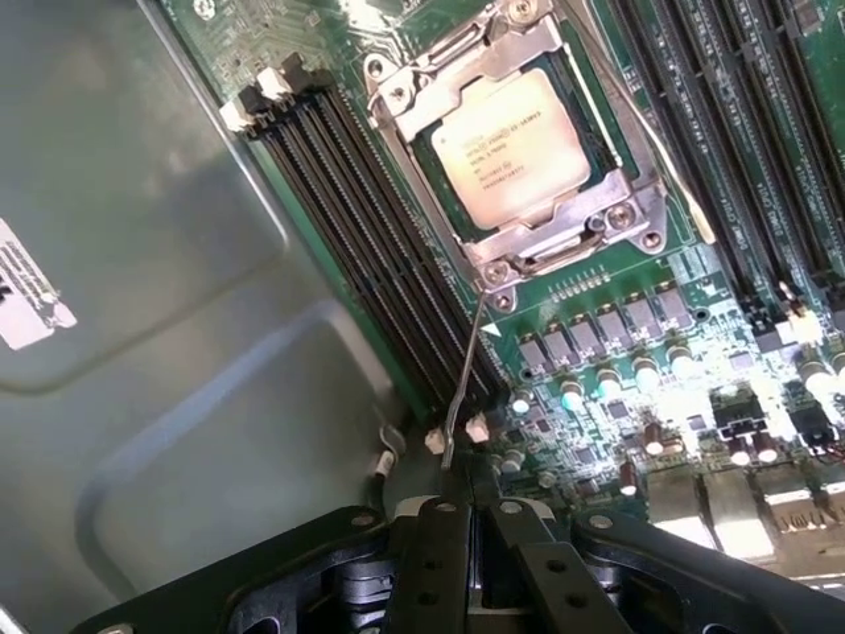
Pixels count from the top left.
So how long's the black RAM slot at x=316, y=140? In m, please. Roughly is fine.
about 0.12 metres
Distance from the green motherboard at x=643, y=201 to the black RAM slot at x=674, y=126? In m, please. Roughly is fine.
about 0.02 metres
